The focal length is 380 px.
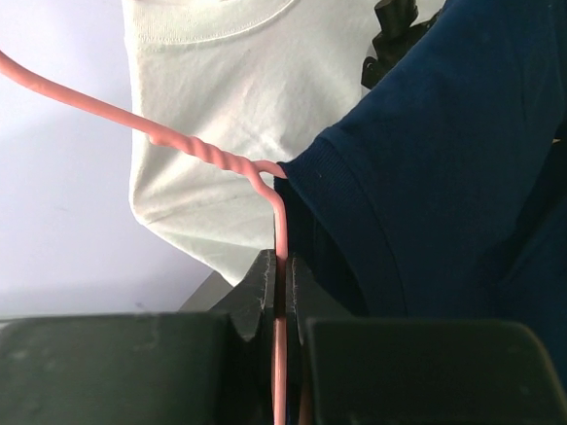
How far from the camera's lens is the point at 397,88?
6.38 inches

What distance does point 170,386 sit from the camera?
3.4 centimetres

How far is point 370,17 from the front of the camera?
0.318m

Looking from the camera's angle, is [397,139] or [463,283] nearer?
[397,139]

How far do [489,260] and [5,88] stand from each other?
563mm

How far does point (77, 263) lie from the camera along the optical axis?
2.557 ft

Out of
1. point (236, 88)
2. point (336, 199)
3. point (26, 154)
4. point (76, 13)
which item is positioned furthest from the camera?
point (26, 154)

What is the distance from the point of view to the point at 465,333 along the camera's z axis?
33 millimetres

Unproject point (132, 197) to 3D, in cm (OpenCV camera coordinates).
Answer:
(-11.3, -1.1, 28.5)

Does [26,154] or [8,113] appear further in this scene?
[26,154]

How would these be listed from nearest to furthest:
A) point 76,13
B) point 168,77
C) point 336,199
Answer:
point 336,199 < point 168,77 < point 76,13

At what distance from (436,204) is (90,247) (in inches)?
29.24

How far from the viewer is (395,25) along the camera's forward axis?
332 millimetres

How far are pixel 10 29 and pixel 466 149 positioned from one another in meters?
0.499

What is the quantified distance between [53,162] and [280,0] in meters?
0.473

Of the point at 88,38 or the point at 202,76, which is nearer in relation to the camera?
the point at 202,76

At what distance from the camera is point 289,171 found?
13.7 centimetres

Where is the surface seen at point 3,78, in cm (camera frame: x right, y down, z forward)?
(-34.1, -16.4, 46.7)

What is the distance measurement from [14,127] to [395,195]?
558 mm

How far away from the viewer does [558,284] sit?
204mm

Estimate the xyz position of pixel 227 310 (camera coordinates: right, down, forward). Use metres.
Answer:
(-0.013, 0.022, 0.086)

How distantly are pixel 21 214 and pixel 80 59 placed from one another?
311 millimetres

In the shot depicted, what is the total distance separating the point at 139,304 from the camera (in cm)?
99.0
